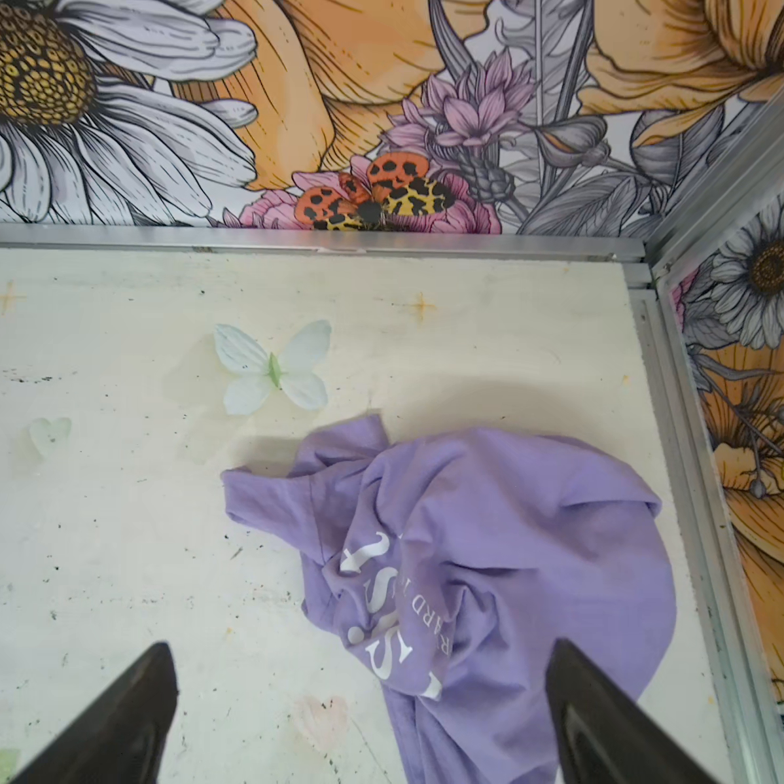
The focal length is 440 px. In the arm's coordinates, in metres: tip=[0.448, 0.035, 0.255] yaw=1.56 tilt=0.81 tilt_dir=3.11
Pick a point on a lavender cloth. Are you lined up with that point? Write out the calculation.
Lavender cloth: pixel (479, 542)
Going straight down, the gripper lands at: (349, 611)
Gap right in the picture: about 0.079 m
Gap up in the picture: about 0.037 m
Picture right, in the arm's axes = (cos(yaw), sin(yaw)) = (cos(1.56), sin(1.56)) = (0.011, 1.000)
Picture up, in the arm's axes = (-sin(yaw), cos(yaw)) = (-1.000, 0.011)
Move = gap right * picture right + gap up * picture up = 0.079 * (0.011, 1.000) + 0.037 * (-1.000, 0.011) = (-0.036, 0.079) m
New position = tip + move = (0.448, 0.035) + (-0.036, 0.079) = (0.412, 0.114) m
Length of the move = sqrt((-0.036)^2 + 0.079^2) = 0.087 m
Lined up (within 0.02 m)? 0.087 >= 0.02, so no
